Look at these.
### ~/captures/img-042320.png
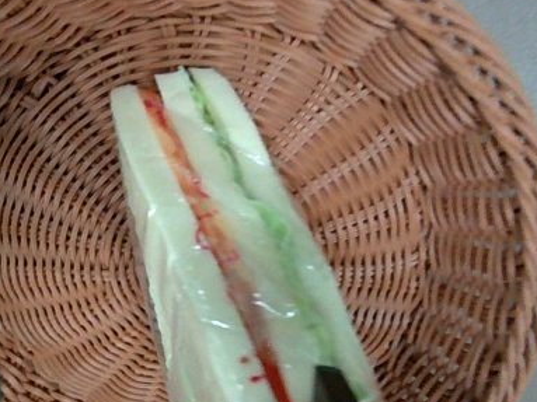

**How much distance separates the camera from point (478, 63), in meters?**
0.191

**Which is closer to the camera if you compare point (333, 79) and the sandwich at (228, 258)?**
sandwich at (228, 258)

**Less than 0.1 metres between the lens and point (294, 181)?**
No

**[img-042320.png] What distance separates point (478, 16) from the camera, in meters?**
0.234

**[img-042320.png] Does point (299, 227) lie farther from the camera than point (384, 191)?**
No

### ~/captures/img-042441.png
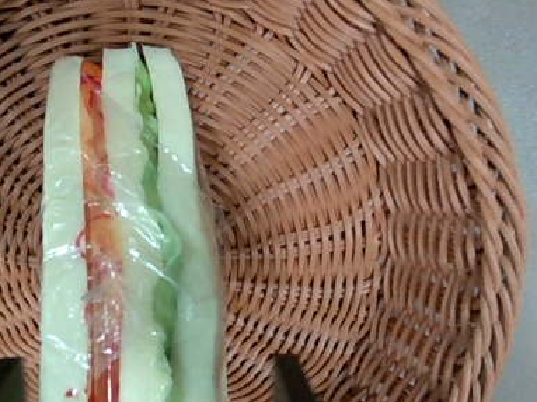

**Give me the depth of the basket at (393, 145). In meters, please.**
0.204

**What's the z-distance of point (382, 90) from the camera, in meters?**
0.190

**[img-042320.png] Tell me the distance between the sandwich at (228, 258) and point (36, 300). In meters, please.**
0.139

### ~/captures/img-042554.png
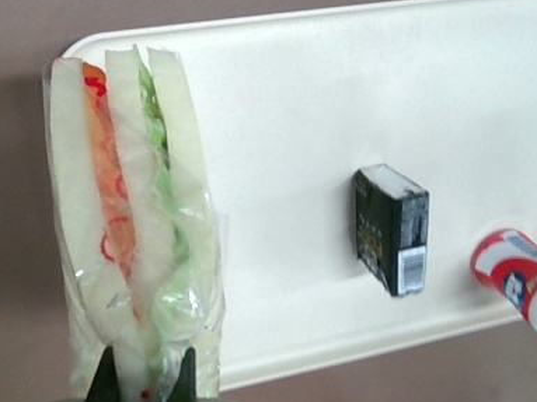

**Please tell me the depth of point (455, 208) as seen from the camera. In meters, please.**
0.427

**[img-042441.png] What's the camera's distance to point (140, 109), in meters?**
0.171

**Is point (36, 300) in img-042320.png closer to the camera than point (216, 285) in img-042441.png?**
No

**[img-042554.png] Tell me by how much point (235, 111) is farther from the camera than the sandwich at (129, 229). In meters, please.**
0.192

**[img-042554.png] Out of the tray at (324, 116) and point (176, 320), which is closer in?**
point (176, 320)

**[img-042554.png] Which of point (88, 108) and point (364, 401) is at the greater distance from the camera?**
point (364, 401)

